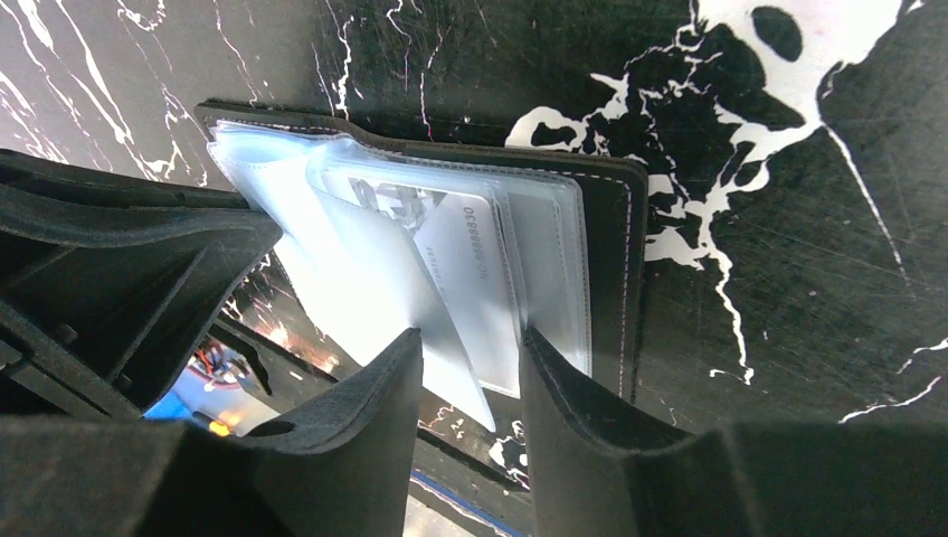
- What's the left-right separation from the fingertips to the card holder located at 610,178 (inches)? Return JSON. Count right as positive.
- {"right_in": 1.5}
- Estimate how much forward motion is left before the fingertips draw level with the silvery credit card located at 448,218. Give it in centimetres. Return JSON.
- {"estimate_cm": 1.0}
